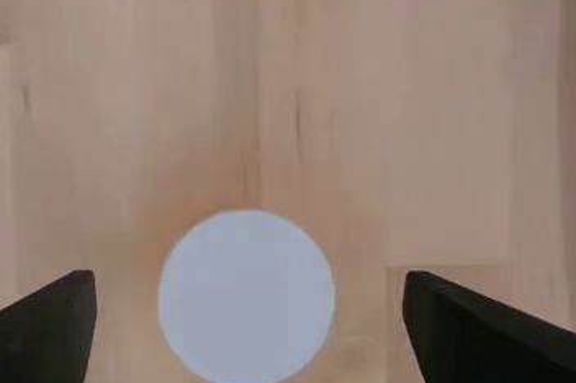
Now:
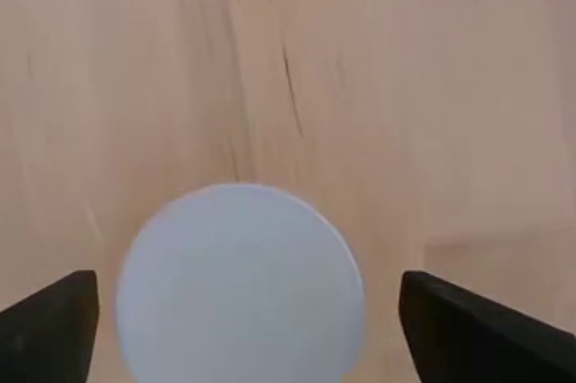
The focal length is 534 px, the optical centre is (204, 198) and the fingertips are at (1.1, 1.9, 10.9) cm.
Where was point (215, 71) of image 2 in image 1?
[238, 102]
